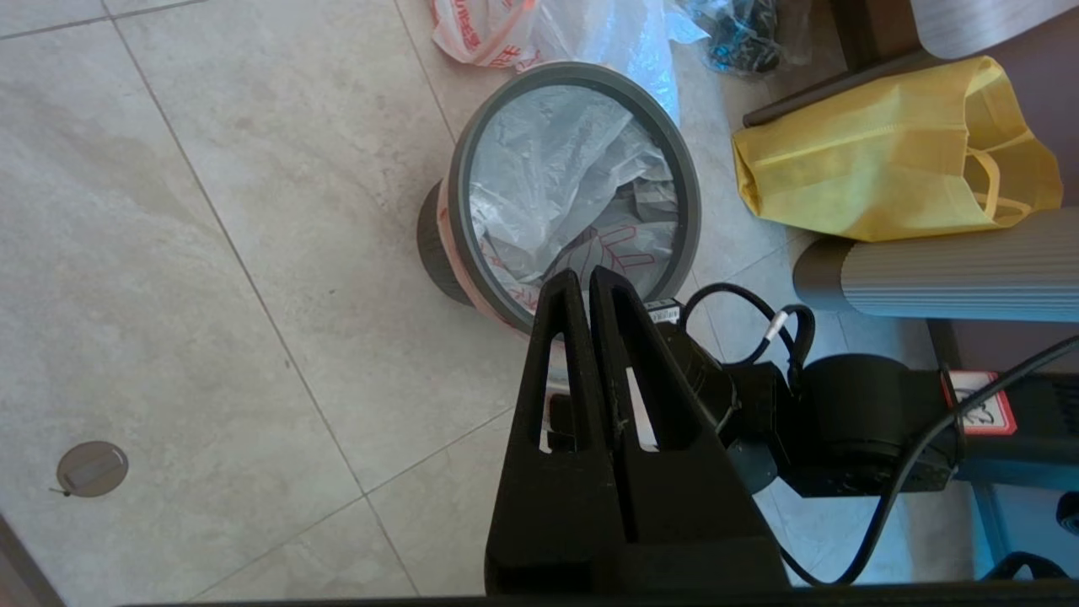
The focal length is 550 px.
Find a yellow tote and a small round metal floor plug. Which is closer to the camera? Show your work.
Yellow tote: pixel (912, 158), depth ≈ 72.5 cm
Small round metal floor plug: pixel (91, 470), depth ≈ 59.0 cm
Compare the depths: 59.0 < 72.5
Answer: small round metal floor plug
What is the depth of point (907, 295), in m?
0.830
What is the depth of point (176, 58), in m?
0.621
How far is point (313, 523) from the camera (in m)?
0.682
